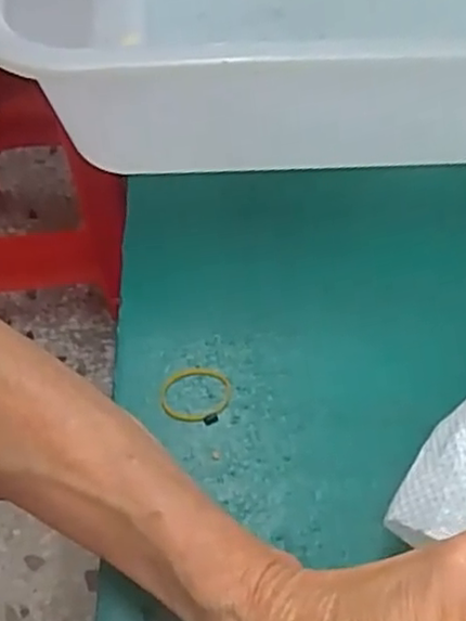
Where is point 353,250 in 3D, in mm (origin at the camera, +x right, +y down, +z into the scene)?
(59, -28, 372)

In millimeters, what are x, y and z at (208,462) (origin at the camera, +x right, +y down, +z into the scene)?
(-10, 64, 301)

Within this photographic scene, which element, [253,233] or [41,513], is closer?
[41,513]

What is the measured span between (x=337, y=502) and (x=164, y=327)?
11.8 cm

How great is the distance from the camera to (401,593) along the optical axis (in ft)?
0.61

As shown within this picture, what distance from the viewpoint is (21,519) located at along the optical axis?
1.08 m

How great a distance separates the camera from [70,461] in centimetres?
25.1

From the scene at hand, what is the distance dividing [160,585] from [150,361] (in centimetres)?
12.1

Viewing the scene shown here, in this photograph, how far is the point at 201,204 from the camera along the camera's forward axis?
400 millimetres

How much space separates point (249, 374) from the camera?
1.080 ft

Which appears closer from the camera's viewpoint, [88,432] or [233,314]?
[88,432]

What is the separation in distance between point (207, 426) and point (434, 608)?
0.491ft

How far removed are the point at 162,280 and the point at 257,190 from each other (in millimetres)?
78

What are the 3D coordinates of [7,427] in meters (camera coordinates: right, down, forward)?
(-0.083, 0.043, 0.261)

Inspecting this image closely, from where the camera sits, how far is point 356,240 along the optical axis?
0.38m

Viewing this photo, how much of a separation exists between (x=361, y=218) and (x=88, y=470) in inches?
7.97

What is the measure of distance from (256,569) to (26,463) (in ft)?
0.30

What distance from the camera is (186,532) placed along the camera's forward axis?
23.1 centimetres

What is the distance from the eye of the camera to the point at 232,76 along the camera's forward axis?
1.219ft

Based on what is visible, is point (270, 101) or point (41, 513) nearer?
point (41, 513)

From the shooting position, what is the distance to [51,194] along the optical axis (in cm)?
160.8
